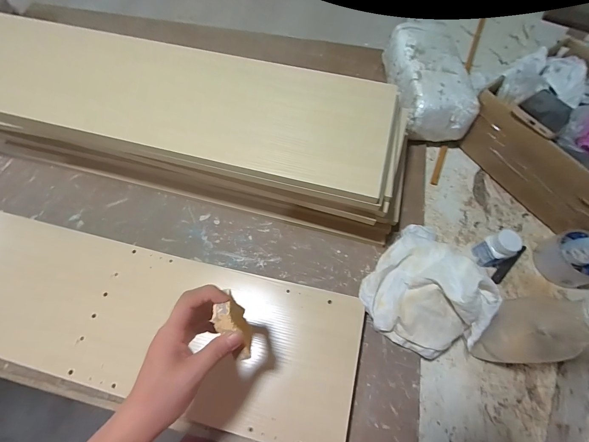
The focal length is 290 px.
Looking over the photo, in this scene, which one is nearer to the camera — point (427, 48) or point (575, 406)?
point (575, 406)

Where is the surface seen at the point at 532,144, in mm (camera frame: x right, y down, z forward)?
(404, -130, 500)

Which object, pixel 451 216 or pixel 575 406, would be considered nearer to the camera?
pixel 575 406

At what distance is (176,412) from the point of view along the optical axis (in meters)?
0.25

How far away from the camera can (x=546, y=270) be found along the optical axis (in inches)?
19.78

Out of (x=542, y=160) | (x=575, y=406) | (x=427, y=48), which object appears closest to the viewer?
(x=575, y=406)

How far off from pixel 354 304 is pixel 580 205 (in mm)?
412

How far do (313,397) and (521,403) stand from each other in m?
0.31

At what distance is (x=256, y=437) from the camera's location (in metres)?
0.37

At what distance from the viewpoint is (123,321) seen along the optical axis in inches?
17.11

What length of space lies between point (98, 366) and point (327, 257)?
36.7cm

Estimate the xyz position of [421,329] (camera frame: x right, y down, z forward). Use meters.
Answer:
(0.177, 0.151, 0.410)

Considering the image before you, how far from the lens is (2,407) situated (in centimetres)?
126.3

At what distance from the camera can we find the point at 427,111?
523 millimetres

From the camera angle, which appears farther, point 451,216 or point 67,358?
point 451,216

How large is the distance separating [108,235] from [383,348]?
1.640 feet

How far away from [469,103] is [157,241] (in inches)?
23.88

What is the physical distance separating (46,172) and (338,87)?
584mm

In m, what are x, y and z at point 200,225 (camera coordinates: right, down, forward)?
(-0.168, 0.007, 0.527)

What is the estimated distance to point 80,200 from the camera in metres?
0.55

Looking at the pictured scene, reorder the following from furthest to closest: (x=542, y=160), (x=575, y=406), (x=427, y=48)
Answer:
(x=427, y=48) → (x=542, y=160) → (x=575, y=406)

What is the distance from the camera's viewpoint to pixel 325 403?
1.266 feet

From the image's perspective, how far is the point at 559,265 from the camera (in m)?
0.48
